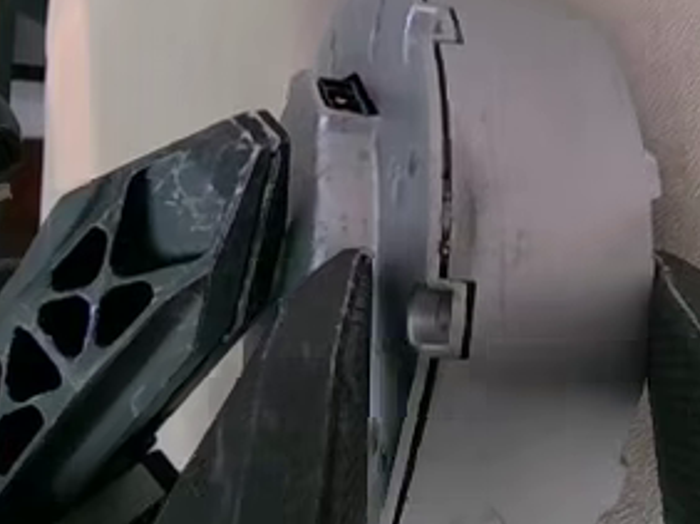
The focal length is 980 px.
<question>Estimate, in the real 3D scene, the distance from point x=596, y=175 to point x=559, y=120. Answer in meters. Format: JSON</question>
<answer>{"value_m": 0.007}</answer>
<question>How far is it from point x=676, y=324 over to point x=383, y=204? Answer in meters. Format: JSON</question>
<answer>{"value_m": 0.031}</answer>
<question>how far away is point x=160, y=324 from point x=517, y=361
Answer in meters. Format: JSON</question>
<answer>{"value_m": 0.051}</answer>
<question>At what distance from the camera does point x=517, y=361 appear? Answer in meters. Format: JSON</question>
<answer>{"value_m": 0.092}</answer>
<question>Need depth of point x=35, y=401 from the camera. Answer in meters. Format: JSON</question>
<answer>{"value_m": 0.136}</answer>
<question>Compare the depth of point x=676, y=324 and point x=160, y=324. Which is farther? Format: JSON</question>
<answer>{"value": "point x=160, y=324"}</answer>
